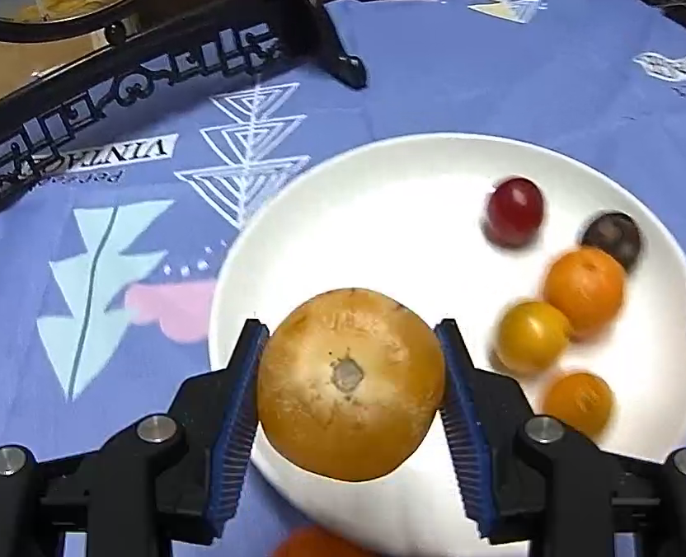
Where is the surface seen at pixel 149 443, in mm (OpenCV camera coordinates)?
(-32, 28, 77)

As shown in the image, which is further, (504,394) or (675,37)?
(675,37)

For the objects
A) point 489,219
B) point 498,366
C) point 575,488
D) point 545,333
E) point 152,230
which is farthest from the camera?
point 152,230

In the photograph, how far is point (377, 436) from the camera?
97 mm

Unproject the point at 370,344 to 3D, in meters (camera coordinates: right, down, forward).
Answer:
(0.005, 0.013, 0.102)

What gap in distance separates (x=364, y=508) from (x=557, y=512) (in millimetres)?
147

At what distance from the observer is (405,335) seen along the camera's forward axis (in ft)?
0.344

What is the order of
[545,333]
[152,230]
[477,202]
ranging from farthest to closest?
[152,230] → [477,202] → [545,333]

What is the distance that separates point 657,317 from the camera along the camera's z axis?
23.8cm

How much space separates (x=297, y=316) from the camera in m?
0.108

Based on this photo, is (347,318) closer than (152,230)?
Yes

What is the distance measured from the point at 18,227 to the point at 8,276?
2.13 inches

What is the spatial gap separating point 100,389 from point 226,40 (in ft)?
1.052

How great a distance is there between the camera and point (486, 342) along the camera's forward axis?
255 millimetres

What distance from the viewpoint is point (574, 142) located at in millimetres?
352

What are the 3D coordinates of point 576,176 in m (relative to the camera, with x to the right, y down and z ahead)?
(0.147, -0.061, 0.290)

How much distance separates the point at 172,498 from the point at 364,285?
0.221 m

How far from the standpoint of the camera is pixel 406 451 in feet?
0.331

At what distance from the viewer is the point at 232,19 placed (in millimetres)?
403

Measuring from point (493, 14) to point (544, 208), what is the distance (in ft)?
1.181

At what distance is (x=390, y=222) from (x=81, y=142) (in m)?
0.291

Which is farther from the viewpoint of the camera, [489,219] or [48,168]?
[48,168]

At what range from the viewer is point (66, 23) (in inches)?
12.41
